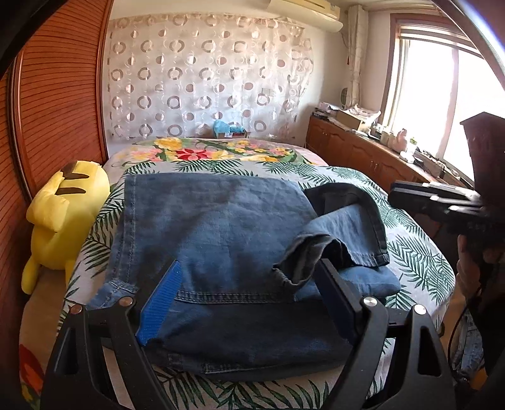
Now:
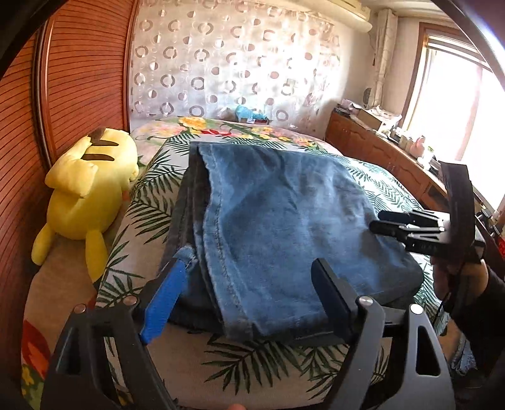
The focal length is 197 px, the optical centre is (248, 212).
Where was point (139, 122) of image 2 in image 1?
[118, 147]
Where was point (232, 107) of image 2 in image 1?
[209, 122]
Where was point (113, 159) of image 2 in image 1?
[84, 192]
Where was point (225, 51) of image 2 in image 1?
[197, 67]
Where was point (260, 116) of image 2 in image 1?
[238, 129]
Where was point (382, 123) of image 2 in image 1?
[361, 122]
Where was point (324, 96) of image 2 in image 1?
[301, 102]
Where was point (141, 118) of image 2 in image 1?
[122, 142]
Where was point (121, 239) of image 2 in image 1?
[75, 273]
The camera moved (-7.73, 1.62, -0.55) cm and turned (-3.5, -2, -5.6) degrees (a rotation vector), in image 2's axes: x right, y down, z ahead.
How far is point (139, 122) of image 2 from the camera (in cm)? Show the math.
Same point in image 1: (118, 147)
Lens distortion: too large to triangulate
Estimated depth ≈ 174.2 cm
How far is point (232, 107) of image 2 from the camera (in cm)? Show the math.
Same point in image 1: (209, 122)
Lens distortion: too large to triangulate
Estimated depth ≈ 187.1 cm
